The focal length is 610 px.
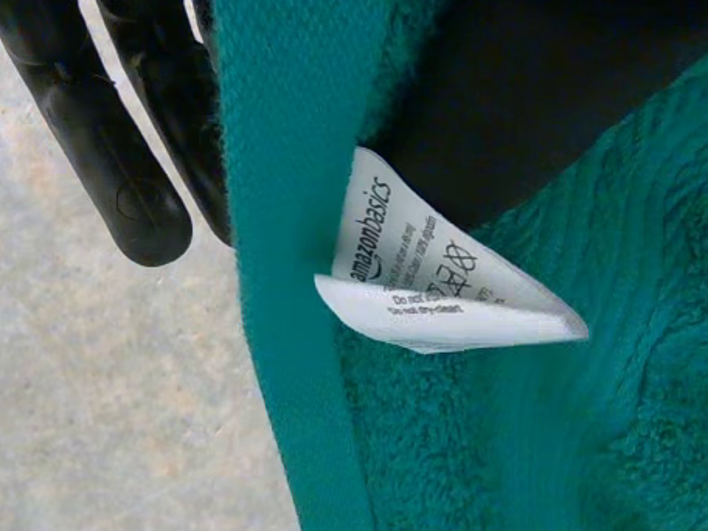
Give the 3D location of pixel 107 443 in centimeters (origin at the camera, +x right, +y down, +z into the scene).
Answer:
(-23.0, 16.6, 55.8)

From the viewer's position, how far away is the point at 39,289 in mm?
545

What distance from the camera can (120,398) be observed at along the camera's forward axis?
562mm

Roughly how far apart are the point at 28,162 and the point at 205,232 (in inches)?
6.88

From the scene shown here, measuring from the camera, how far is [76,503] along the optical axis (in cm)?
54.9

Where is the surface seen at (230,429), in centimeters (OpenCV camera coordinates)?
(-12.0, 15.9, 58.8)

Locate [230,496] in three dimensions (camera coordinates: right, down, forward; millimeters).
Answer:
(-120, 223, 587)

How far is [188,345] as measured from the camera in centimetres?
58.0

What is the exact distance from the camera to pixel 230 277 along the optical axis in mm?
593

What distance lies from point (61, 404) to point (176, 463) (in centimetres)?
12.0

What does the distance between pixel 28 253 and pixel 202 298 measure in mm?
164

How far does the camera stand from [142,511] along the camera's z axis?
0.56 m

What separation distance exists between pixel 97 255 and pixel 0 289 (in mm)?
90

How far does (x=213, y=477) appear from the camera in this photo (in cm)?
58.3

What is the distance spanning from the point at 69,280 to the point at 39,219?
0.205 feet

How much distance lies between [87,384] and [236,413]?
14.2 cm

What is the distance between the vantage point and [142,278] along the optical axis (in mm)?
570

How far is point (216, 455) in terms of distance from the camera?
23.01 inches
